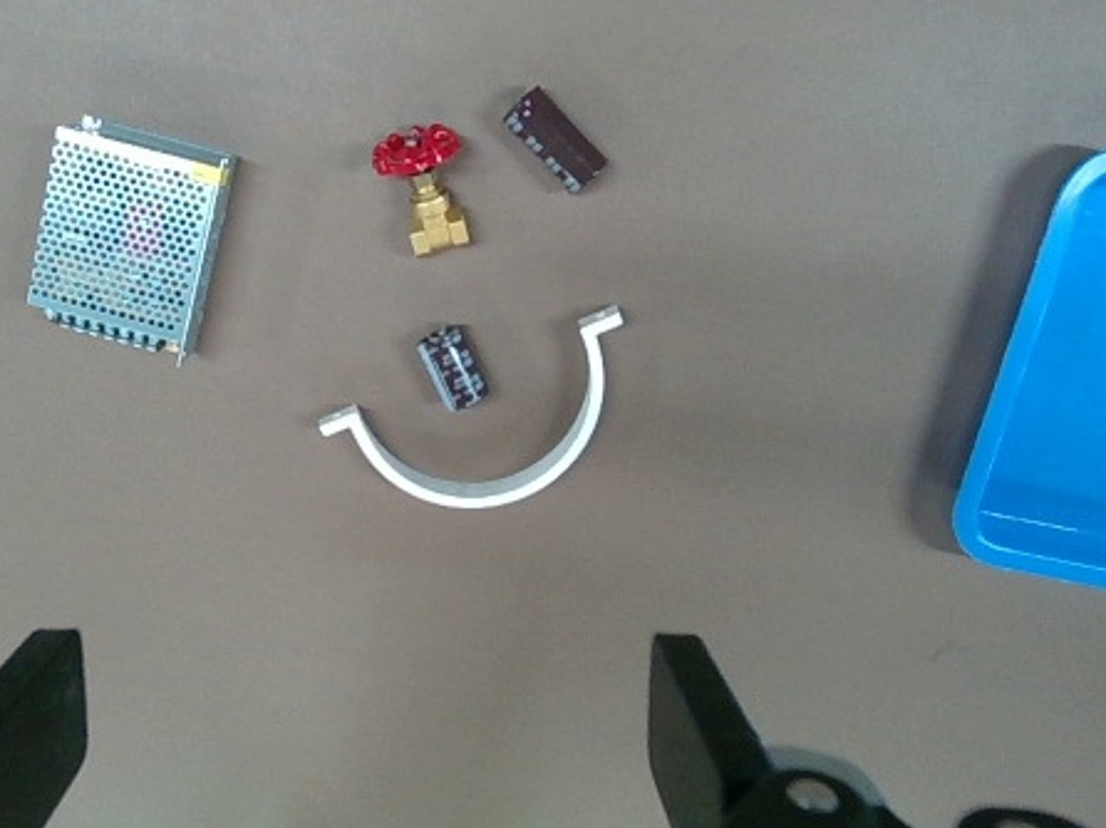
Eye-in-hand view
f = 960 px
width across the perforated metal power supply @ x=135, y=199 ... 0.104m
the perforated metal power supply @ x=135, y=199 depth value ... 0.564m
